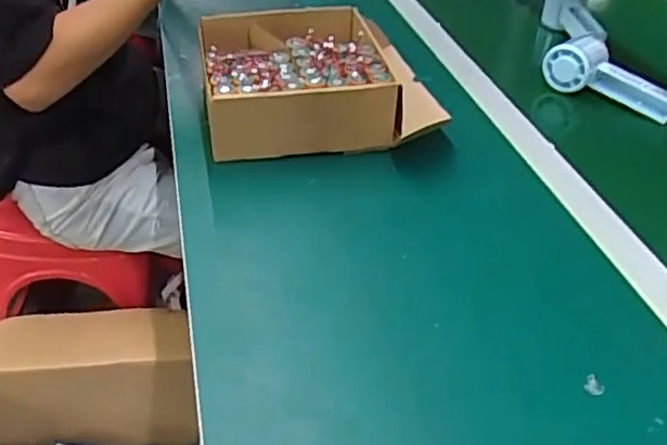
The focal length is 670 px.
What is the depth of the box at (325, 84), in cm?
72.2
